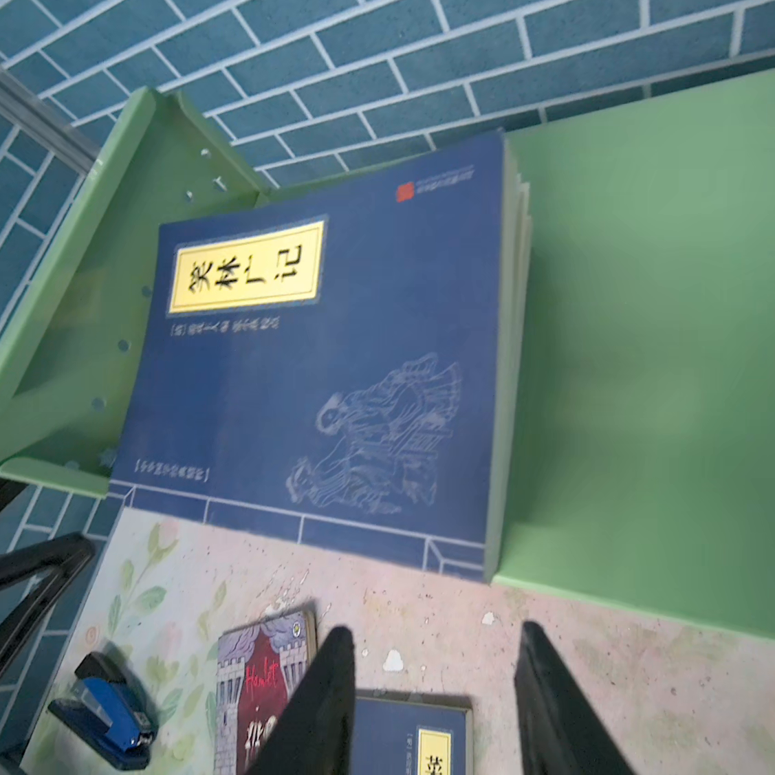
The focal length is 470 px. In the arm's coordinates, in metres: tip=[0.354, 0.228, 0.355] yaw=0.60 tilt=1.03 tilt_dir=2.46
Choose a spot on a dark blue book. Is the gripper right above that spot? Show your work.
Dark blue book: pixel (321, 409)
Spot straight below the gripper: (609, 651)
Offset right in the picture ~ -0.055 m
Offset up in the picture ~ 0.074 m
Picture right, in the arm's axes = (cos(yaw), sin(yaw)) = (cos(0.60), sin(0.60)) = (0.825, 0.565)
Picture up, in the arm's axes = (-sin(yaw), cos(yaw)) = (-0.565, 0.825)
Move = offset right * picture right + offset up * picture up = -0.055 * (0.825, 0.565) + 0.074 * (-0.565, 0.825) = (-0.087, 0.030) m
Target = tip + move = (0.354, 0.228) + (-0.087, 0.030) = (0.267, 0.258) m
Distance to move = sqrt((-0.087)**2 + 0.030**2) = 0.092 m
Lined up (within 0.02 m)? 0.092 >= 0.02, so no
